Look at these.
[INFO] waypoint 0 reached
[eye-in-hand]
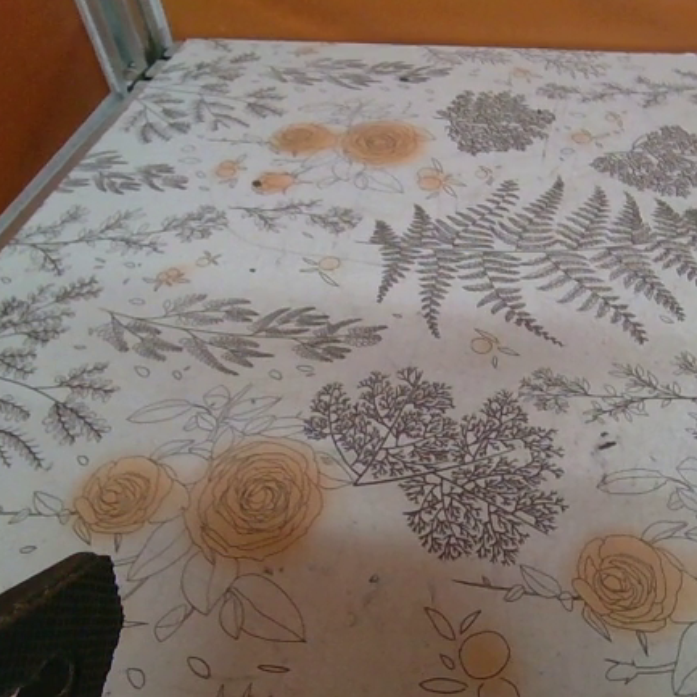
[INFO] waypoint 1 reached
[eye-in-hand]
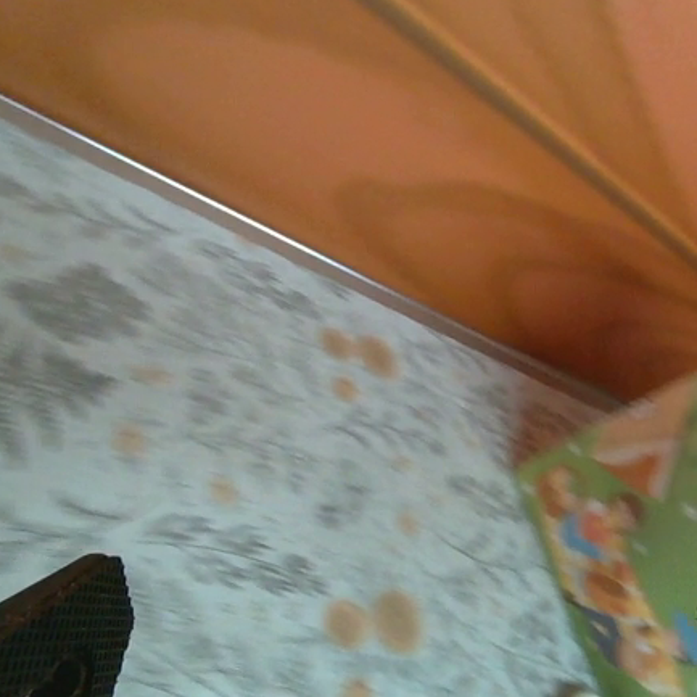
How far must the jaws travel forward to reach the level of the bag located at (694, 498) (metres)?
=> 0.269
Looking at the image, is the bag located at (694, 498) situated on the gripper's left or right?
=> right
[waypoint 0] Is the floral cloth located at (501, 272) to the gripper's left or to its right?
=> right
